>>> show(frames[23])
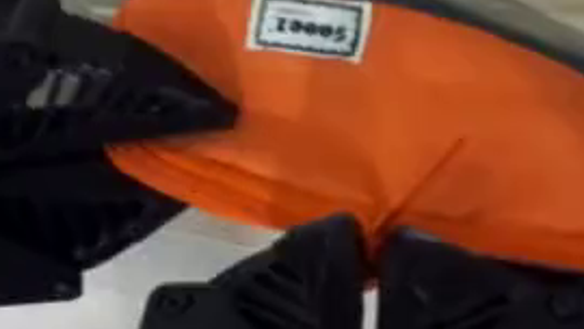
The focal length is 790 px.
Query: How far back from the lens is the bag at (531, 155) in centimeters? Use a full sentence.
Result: From where the picture was taken, the bag at (531, 155) is about 22.1 centimetres away.
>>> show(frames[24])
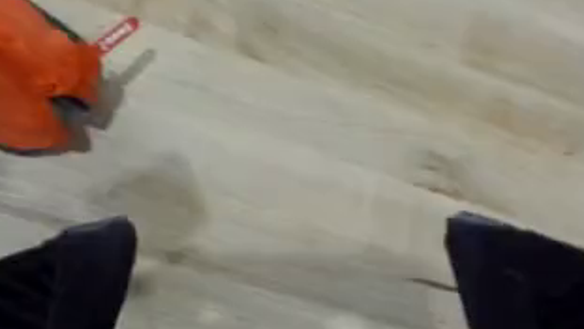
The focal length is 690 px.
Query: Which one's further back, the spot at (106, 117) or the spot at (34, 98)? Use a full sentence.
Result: Of the spot at (106, 117) and the spot at (34, 98), the more remote from the camera is the spot at (106, 117).
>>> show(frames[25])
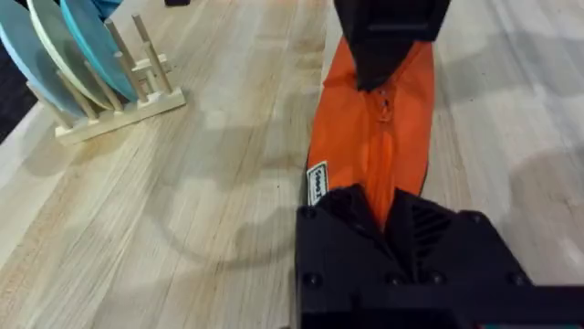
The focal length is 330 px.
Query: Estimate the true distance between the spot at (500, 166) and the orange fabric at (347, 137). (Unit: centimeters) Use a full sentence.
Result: The actual distance between the spot at (500, 166) and the orange fabric at (347, 137) is close to 17.4 centimetres.
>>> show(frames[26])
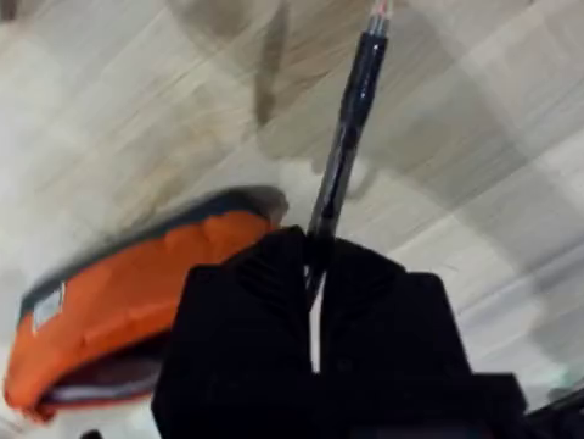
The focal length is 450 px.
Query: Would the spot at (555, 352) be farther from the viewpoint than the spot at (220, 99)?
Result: yes
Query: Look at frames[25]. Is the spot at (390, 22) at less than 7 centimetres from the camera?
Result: no
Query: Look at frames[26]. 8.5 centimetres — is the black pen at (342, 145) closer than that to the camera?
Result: no
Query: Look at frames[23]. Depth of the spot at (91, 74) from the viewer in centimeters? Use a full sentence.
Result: The distance between the lens and the spot at (91, 74) is 21.3 centimetres.
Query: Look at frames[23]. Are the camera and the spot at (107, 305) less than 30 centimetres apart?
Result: no
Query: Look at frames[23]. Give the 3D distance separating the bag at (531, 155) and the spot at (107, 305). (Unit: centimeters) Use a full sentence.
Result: Going straight from the bag at (531, 155) to the spot at (107, 305) covers 23.9 centimetres.
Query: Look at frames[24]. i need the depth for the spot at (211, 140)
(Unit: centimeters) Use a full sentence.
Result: The distance between the camera and the spot at (211, 140) comes out to 42.6 centimetres.
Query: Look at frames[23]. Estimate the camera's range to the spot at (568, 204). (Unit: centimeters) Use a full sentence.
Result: Seen from the camera, the spot at (568, 204) lies at a depth of 21.4 centimetres.
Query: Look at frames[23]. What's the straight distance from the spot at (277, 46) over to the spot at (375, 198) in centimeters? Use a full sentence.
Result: The actual distance between the spot at (277, 46) and the spot at (375, 198) is close to 6.0 centimetres.
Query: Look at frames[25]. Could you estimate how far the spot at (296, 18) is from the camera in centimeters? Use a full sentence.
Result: The depth of the spot at (296, 18) is 45.6 centimetres.
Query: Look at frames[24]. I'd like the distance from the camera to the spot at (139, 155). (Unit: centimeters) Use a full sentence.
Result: The distance between the lens and the spot at (139, 155) is 41.5 centimetres.
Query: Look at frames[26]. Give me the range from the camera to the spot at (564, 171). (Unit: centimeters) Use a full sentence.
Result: From where the picture was taken, the spot at (564, 171) is about 30.5 centimetres away.
